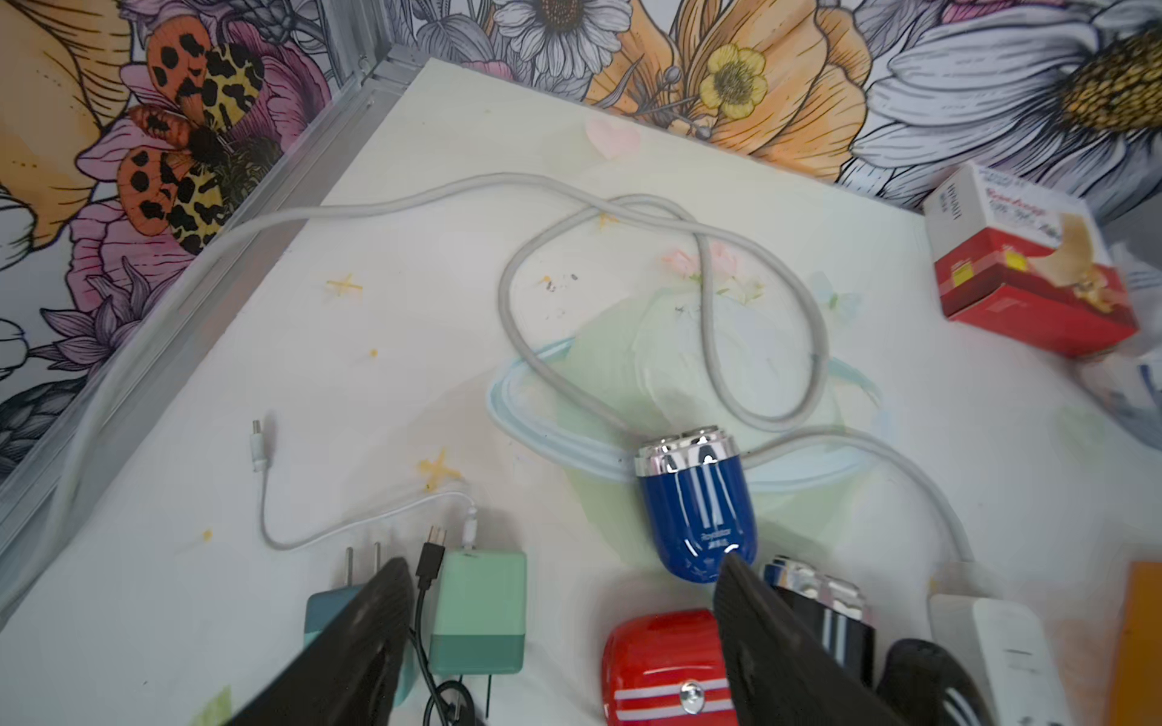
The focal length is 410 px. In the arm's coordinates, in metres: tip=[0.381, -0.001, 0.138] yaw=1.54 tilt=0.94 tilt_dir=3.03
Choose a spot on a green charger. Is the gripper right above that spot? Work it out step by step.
Green charger: at (480, 609)
Where the gripper would land: (540, 576)
Gap right in the image ≈ -0.027 m
Gap up in the image ≈ -0.012 m
Image right, in the arm's axes = (cos(yaw), sin(yaw)) = (cos(1.54), sin(1.54)) = (0.031, 1.000)
Image up, in the arm's axes = (-sin(yaw), cos(yaw)) = (-1.000, 0.031)
Move = gap right * image right + gap up * image up = -0.027 * (0.031, 1.000) + (-0.012) * (-1.000, 0.031) = (0.011, -0.027) m
Goal = tip + move = (0.381, -0.001) + (0.011, -0.027) = (0.392, -0.028) m
Length of the move = sqrt(0.011^2 + (-0.027)^2) = 0.029 m
Lined up (within 0.02 m)? 0.029 >= 0.02, so no
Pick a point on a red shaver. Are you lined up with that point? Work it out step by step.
Red shaver: at (667, 667)
Where the gripper would land: (540, 576)
Gap right in the image ≈ 0.056 m
Gap up in the image ≈ -0.033 m
Image right, in the arm's axes = (cos(yaw), sin(yaw)) = (cos(1.54), sin(1.54)) = (0.031, 1.000)
Image up, in the arm's axes = (-sin(yaw), cos(yaw)) = (-1.000, 0.031)
Move = gap right * image right + gap up * image up = 0.056 * (0.031, 1.000) + (-0.033) * (-1.000, 0.031) = (0.035, 0.055) m
Goal = tip + move = (0.381, -0.001) + (0.035, 0.055) = (0.416, 0.054) m
Length of the move = sqrt(0.035^2 + 0.055^2) = 0.065 m
Lined up (within 0.02 m)? 0.065 >= 0.02, so no
